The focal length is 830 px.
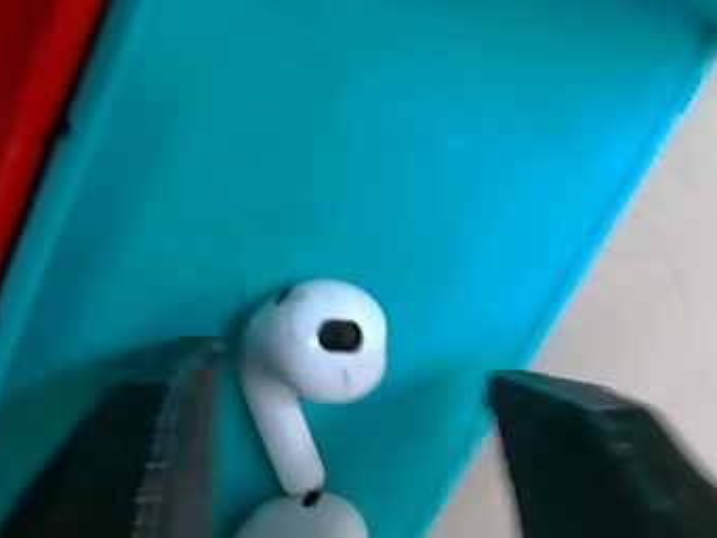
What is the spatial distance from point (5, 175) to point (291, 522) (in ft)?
0.19

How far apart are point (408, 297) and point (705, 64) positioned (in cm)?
5.4

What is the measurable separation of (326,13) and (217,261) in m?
0.03

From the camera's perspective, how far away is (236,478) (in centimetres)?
11.2

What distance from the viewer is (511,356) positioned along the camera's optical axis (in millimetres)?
127

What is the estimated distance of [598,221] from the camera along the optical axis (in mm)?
125

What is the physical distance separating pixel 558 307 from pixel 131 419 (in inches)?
2.89

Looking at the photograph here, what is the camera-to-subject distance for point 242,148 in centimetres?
9.7

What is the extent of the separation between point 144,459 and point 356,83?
53 millimetres

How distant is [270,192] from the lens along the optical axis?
101mm

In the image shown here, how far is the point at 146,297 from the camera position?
0.10 meters

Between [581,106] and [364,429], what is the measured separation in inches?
2.11

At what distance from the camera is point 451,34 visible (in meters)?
0.10

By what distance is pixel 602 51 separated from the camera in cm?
11.4

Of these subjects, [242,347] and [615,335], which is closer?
[242,347]

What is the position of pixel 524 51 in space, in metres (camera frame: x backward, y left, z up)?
(-0.109, -0.021, 0.027)

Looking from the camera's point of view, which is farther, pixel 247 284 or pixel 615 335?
pixel 615 335

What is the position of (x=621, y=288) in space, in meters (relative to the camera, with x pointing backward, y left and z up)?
(-0.138, -0.042, -0.003)

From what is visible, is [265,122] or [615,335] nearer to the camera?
[265,122]

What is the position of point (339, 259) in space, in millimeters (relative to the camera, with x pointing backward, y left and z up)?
(-108, 3, 1)

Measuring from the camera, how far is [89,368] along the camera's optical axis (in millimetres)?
98
